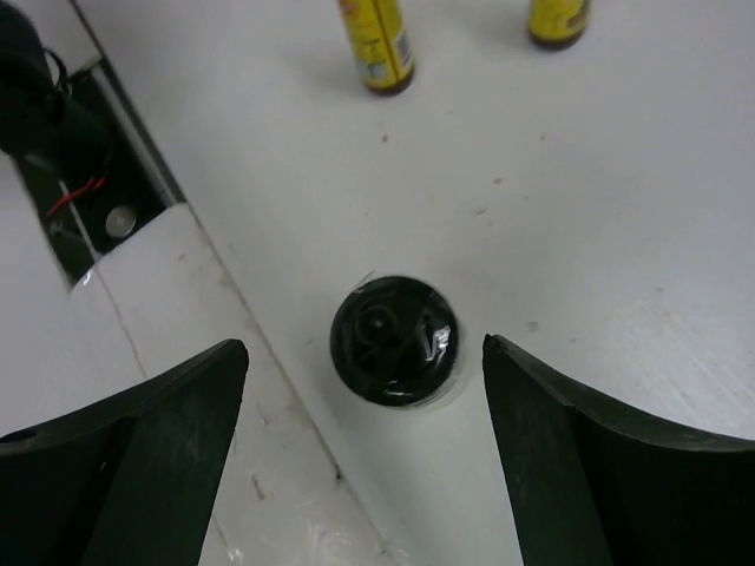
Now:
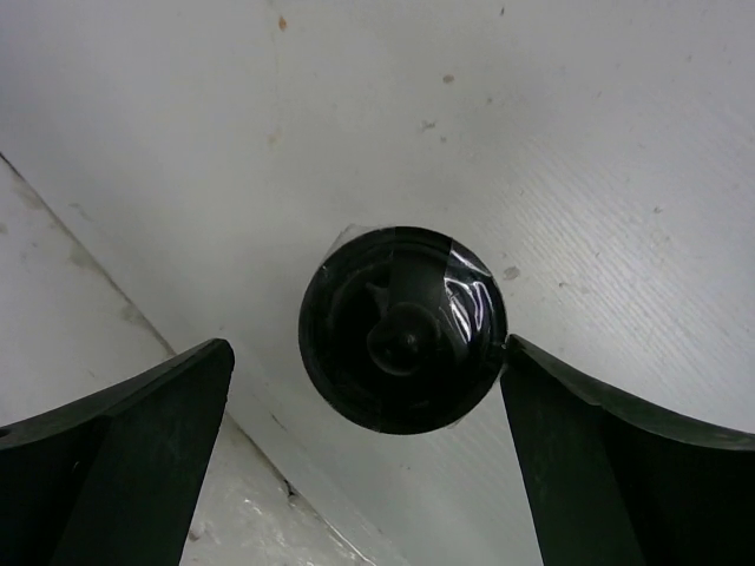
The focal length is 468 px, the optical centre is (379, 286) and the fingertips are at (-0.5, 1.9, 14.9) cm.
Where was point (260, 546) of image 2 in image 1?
[308, 513]
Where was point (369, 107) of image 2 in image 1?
[437, 197]
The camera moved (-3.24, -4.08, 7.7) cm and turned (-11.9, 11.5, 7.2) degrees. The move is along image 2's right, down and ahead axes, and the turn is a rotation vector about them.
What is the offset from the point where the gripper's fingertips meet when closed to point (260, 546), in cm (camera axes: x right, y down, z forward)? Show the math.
Match in image 1: (308, 513)
Lens distortion: small
With the camera's turn undone = (308, 513) rotated by (11.9, -11.5, -7.2) degrees = (240, 422)
Parallax in y = 422 − 546 = -124 px
Pixels from centre = 422 − 286 = 136 px
Depth = (focal length × move down − pixels from centre × move ahead) / parallax = (468 × (-4.08) − 136 × 7.7) / (-124) = (-1909.44 − 1047.2) / (-124) = -2956.64 / (-124) = 23.8 cm
Right of the camera ≈ -6.2 cm
Down from the camera ≈ 13.4 cm
Offset = (right, down, depth) − fingertips = (-6.2, 13.4, 23.8) − (-0.5, 1.9, 14.9) = (-5.7, 11.5, 8.9) cm
Is that point where the fingertips would close? no
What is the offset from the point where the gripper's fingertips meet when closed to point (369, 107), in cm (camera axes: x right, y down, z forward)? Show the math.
Match in image 1: (437, 197)
Lens distortion: small
With the camera's turn undone = (437, 197) rotated by (11.9, -11.5, -7.2) degrees = (325, 90)
Parallax in x = 325 − 369 = -44 px
Pixels from centre = 325 − 379 = -54 px
Depth = (focal length × move right − pixels from centre × move ahead) / parallax = (468 × (-3.24) − (-54) × 7.7) / (-44) = (-1516.32 − (-415.8)) / (-44) = -1100.52 / (-44) = 25.0 cm
Right of the camera = (x − centre x) × depth / focal length = (369 − 379) × 25.0 / 468 = -0.5 cm
Down from the camera = (y − centre y) × depth / focal length = (107 − 286) × 25.0 / 468 = -9.6 cm
Offset = (right, down, depth) − fingertips = (-0.5, -9.6, 25.0) − (-0.5, 1.9, 14.9) = (0.0, -11.5, 10.1) cm
Is that point where the fingertips would close? no
